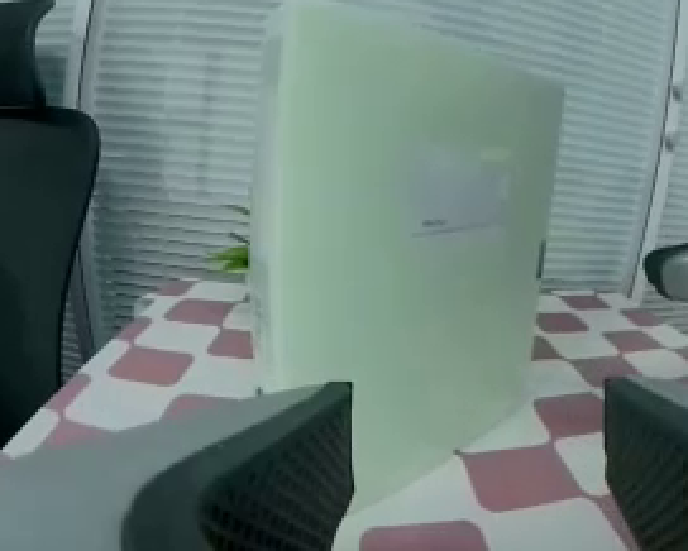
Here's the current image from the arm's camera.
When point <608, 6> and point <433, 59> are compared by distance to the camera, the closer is point <433, 59>.
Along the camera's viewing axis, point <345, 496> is 9.8 cm out.
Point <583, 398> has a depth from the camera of 36.8 cm.
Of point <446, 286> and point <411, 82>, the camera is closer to point <411, 82>.
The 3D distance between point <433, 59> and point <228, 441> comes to 20.3 cm.
